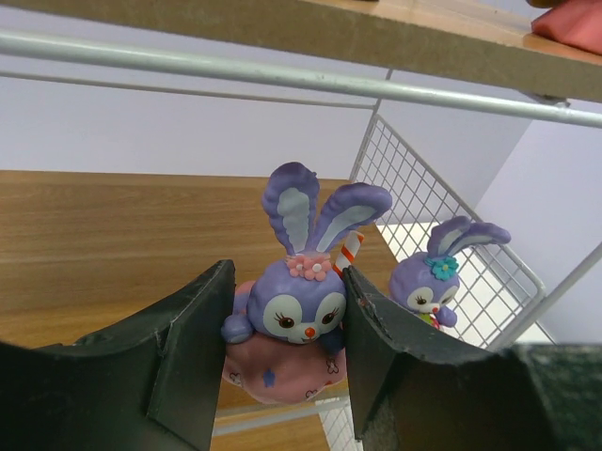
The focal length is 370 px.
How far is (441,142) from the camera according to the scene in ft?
2.101

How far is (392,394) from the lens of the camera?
0.065 m

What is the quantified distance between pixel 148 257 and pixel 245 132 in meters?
0.339

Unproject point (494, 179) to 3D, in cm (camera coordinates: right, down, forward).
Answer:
(40.4, -10.3, 75.9)

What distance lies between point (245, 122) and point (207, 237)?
30.9 cm

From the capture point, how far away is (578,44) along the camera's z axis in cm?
10.9

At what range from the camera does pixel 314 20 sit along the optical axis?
62mm

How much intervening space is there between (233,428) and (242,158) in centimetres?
43.7

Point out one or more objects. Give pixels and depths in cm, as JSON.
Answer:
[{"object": "purple bunny", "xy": [292, 305], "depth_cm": 11.7}]

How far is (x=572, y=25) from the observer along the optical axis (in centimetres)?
10.8

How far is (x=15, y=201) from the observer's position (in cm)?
23.7

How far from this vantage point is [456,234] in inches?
6.50

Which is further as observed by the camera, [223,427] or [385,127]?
[385,127]

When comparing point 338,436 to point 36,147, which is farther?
point 36,147

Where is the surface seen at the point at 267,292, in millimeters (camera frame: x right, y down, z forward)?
(-10, 20, 117)

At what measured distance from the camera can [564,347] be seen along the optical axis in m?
0.033

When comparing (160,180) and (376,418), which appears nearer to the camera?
(376,418)
